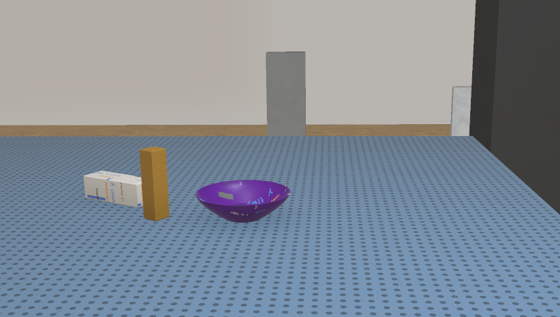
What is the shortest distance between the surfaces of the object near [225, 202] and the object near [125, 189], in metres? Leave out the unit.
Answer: 0.075
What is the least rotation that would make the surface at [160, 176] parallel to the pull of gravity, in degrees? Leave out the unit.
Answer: 0
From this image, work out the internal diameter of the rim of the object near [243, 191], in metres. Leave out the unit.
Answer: 0.100
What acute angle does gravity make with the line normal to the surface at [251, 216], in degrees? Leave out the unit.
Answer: 38
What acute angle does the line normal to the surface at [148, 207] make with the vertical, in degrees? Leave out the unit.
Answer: 90
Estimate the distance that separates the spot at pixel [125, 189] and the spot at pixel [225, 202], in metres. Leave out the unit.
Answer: 0.120
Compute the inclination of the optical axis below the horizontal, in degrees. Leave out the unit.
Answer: 13
